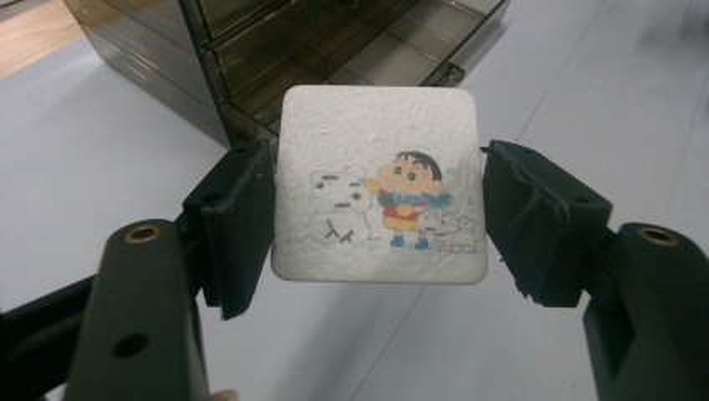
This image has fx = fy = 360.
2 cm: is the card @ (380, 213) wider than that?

Yes.

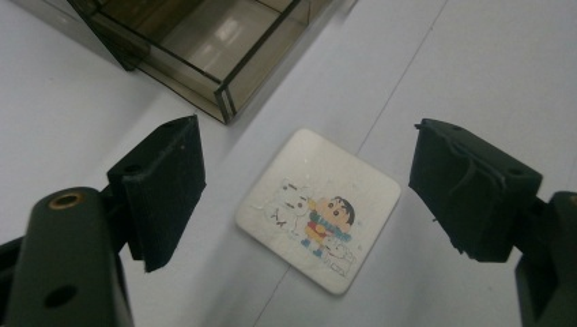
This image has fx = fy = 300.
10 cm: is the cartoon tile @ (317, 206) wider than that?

No.

